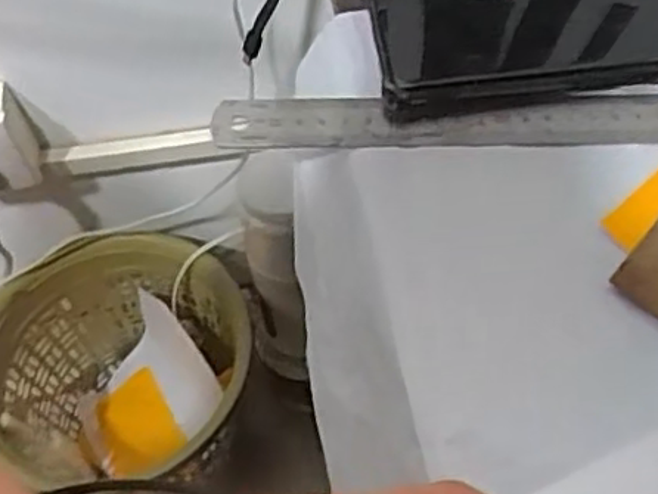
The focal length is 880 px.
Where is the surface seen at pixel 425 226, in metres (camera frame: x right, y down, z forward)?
(0.040, -0.009, 0.363)

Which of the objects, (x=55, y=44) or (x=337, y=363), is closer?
(x=337, y=363)

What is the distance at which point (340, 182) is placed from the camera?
0.392 meters

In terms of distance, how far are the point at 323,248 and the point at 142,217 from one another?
49.4 centimetres

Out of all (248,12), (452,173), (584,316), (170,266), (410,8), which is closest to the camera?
(584,316)

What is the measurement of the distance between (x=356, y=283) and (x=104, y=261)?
62.6 cm

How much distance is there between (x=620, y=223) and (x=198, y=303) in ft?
2.262

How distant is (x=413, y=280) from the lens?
35.1 centimetres

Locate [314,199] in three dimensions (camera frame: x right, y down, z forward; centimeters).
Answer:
(-0.6, -2.2, 41.9)

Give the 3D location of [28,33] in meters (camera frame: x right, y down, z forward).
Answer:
(-0.225, -0.161, 0.678)

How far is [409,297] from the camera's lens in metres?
0.348

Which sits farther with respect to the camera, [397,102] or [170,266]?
[170,266]

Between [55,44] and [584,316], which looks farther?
[55,44]

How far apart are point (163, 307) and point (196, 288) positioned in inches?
2.18

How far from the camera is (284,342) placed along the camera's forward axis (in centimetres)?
97.5

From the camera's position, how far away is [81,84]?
0.728 m

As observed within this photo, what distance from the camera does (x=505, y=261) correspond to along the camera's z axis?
34.8 cm

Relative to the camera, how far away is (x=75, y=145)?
78.5 cm

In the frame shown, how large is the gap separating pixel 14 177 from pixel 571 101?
0.521 m

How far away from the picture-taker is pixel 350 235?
1.254 feet

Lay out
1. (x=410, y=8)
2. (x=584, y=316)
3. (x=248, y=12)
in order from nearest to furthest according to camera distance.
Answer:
(x=584, y=316) → (x=410, y=8) → (x=248, y=12)

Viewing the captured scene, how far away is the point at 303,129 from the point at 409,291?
0.304 ft

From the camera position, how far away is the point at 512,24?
463 mm
